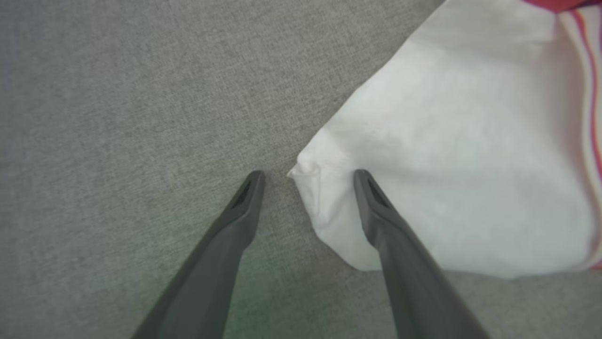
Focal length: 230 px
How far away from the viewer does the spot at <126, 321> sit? 9.2 centimeters
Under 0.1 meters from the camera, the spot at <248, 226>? yes
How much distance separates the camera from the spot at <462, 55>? 10.1 centimeters
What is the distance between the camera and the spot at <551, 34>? 9.9 centimeters
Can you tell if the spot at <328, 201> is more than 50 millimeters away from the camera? yes
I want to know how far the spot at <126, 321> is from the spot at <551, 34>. 22.8 centimeters
